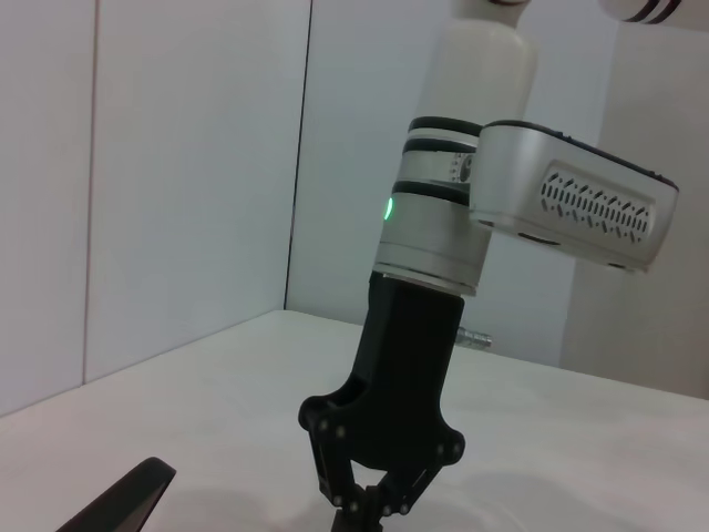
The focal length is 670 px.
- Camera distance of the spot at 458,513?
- 48.6 centimetres.
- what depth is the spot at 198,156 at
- 71.8 centimetres.
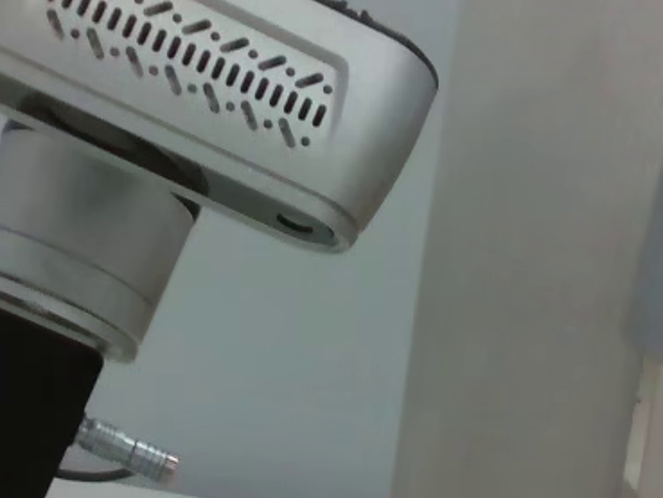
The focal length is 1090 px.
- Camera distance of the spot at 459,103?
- 179.3 centimetres.
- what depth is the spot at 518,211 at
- 179.7 centimetres.
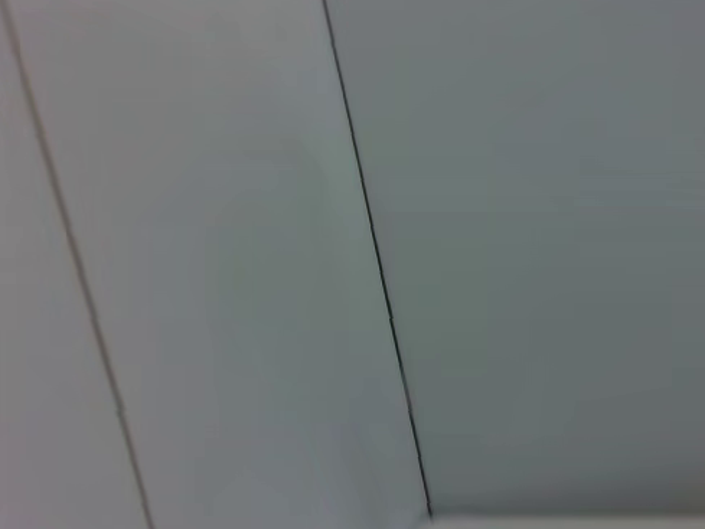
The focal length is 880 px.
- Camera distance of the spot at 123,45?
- 53.1 centimetres.
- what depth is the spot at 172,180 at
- 55.9 centimetres.
